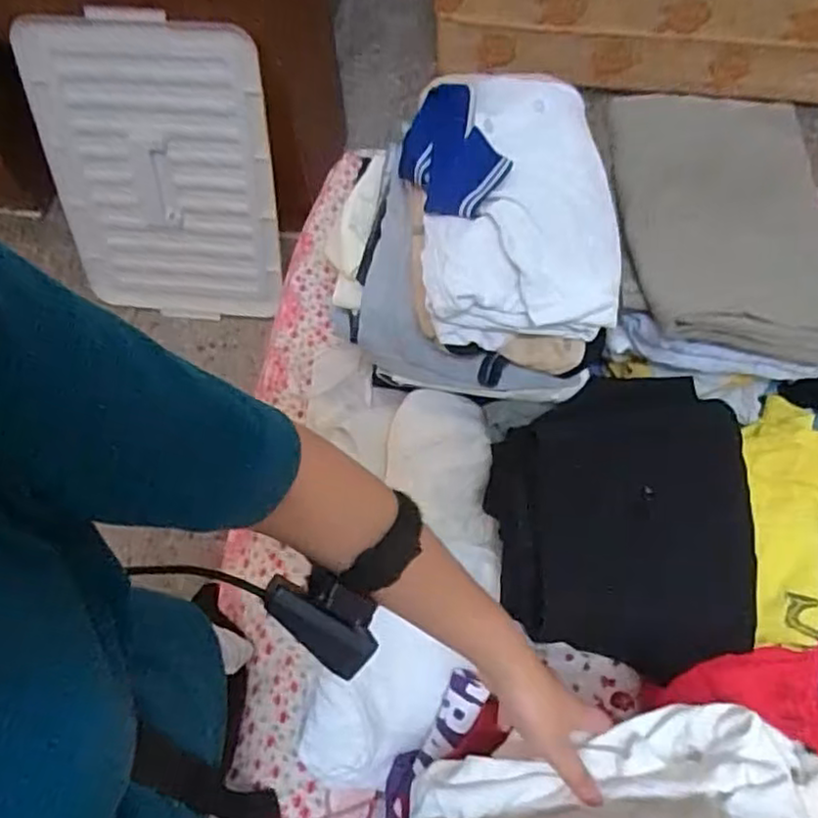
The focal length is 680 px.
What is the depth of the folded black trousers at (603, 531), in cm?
66.8
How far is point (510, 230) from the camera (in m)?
0.568
